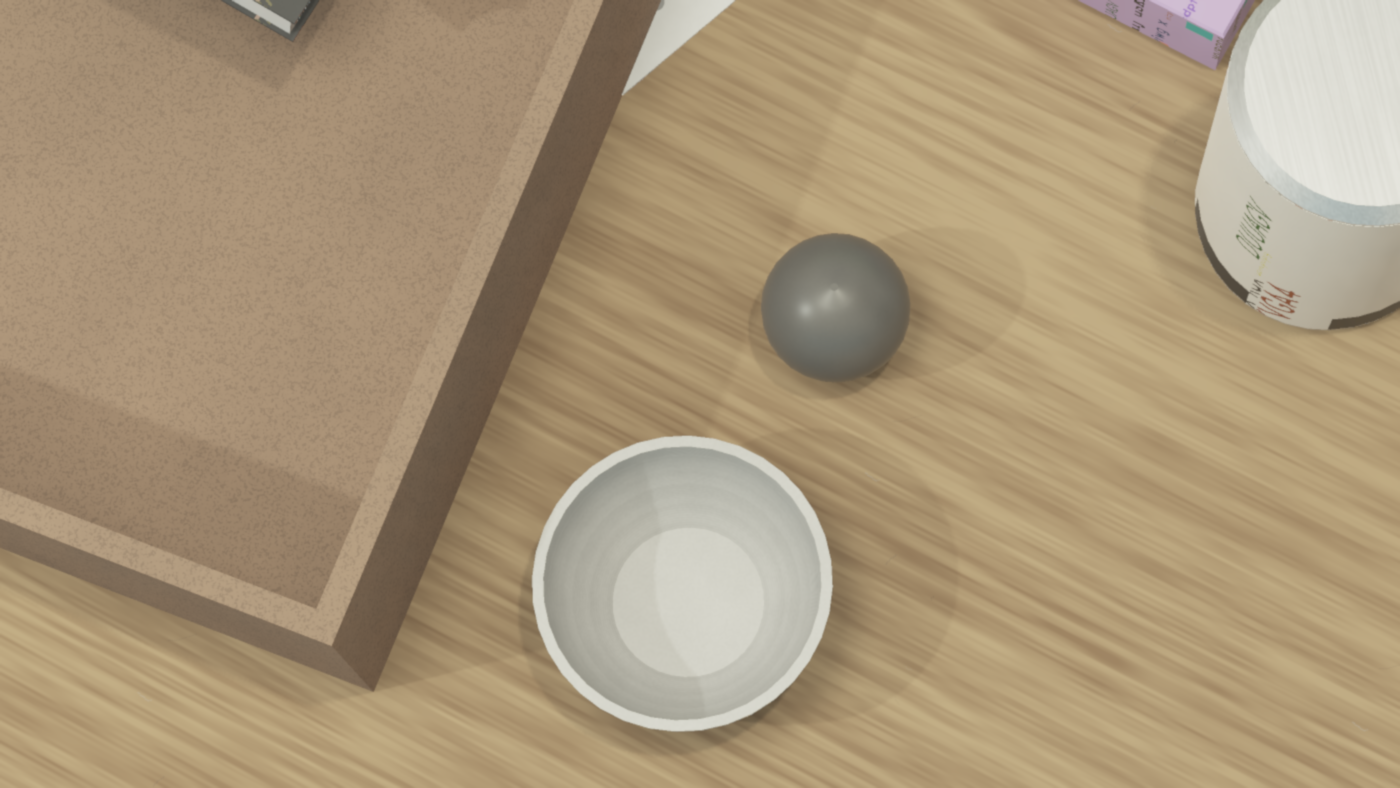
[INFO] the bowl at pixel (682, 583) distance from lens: 97.2 cm
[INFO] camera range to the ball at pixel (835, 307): 95.1 cm
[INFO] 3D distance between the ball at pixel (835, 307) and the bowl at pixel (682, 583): 9.2 cm
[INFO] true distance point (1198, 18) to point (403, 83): 23.6 cm
